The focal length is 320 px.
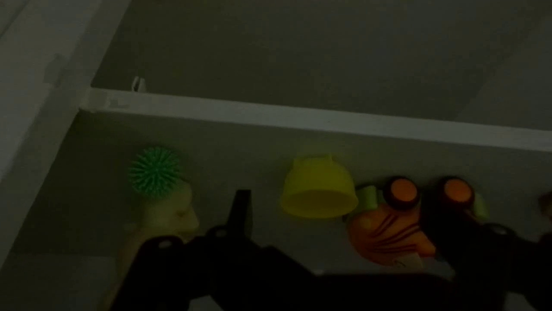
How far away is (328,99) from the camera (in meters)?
0.579

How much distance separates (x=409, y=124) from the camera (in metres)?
0.236

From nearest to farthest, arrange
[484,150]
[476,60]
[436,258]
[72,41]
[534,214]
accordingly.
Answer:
1. [72,41]
2. [484,150]
3. [436,258]
4. [534,214]
5. [476,60]

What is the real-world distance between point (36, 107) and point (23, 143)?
0.074 feet

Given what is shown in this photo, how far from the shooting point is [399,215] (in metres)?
0.260

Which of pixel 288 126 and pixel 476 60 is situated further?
pixel 476 60

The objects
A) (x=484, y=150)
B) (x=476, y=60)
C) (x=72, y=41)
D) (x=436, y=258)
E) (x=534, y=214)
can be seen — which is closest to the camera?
(x=72, y=41)

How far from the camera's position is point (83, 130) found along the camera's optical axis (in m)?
0.225

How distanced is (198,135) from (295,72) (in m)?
0.345

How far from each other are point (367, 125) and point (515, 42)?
41.3cm

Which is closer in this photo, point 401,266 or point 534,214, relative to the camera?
point 401,266

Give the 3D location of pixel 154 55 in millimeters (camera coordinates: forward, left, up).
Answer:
(504, 196, 163)

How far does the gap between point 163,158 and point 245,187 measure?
82mm

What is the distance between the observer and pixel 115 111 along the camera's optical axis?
8.29 inches

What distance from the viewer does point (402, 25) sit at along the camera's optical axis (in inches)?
18.35

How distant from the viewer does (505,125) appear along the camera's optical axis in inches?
19.61

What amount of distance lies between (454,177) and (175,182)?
0.228 metres

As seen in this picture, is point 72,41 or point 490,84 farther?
point 490,84

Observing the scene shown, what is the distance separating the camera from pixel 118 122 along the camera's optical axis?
0.218m

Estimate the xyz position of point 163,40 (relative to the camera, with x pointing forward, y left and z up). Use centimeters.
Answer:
(48.7, 17.6, 18.0)

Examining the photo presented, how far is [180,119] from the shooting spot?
0.216 metres

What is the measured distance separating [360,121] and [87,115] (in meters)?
0.190

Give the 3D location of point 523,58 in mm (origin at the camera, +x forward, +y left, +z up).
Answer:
(476, -369, 149)
